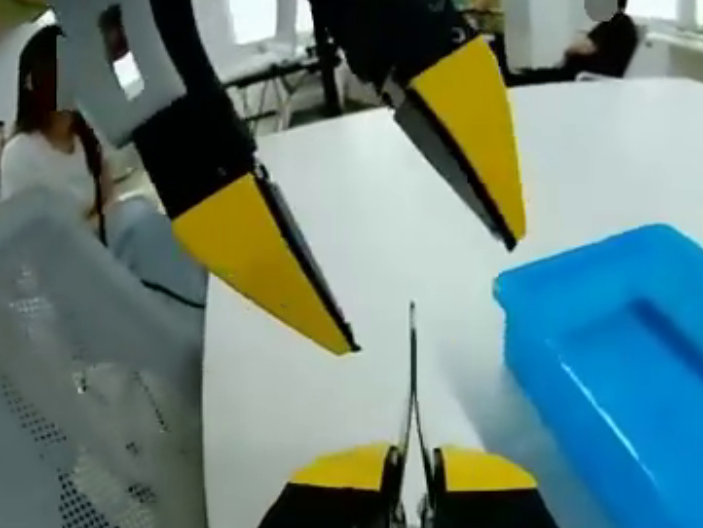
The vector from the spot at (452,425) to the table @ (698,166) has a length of 433 millimeters.
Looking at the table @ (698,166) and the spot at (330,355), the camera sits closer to the spot at (330,355).
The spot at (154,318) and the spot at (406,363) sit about 161 millimeters from each other.
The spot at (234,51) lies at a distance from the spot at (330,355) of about 4068 millimeters.
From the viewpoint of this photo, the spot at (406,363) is 221 millimeters away.
